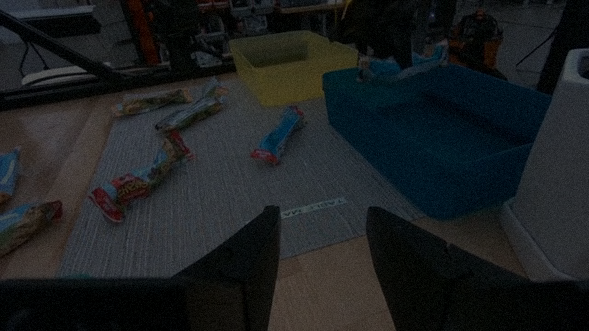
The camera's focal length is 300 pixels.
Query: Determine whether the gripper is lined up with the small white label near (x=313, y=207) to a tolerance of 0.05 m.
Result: No
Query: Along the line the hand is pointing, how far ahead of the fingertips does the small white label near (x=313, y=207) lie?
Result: 0.170 m.
